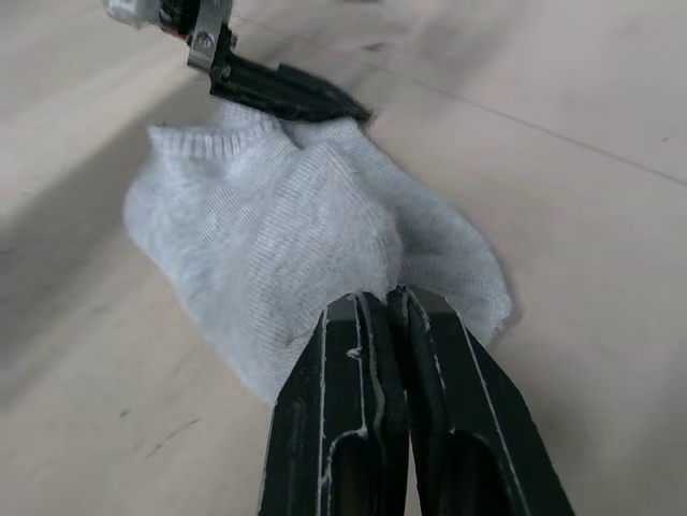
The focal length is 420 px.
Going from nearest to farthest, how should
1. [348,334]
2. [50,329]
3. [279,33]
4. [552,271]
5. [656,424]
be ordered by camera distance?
[348,334] < [656,424] < [552,271] < [50,329] < [279,33]

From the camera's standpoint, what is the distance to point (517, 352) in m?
0.126

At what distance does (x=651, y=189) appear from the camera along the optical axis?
0.148 metres

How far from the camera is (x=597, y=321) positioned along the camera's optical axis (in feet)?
0.415

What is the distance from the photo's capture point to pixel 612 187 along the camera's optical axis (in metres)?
0.152

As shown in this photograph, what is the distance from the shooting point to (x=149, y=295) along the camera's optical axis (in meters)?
0.168

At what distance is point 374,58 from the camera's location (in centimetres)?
22.3

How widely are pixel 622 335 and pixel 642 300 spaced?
0.047 feet

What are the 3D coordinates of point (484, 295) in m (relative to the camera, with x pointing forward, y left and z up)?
(0.134, -0.045, -0.012)

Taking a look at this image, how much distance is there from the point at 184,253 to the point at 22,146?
0.164 m

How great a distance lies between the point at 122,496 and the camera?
0.420 ft

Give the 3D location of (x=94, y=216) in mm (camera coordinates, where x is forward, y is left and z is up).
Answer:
(201, 119, 19)

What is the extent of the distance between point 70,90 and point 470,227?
0.274m

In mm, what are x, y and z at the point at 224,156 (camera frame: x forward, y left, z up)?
(187, 52, 45)

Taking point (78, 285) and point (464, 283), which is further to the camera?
point (78, 285)

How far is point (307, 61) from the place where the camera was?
23.4 cm

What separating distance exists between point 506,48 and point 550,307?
0.463 feet

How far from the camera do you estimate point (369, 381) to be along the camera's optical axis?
0.208 feet

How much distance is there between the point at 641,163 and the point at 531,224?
1.98 inches

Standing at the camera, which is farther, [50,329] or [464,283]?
[50,329]

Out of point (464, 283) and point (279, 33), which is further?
point (279, 33)

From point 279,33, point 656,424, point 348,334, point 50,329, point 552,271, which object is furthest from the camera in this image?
point 279,33

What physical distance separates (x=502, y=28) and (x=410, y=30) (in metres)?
0.049
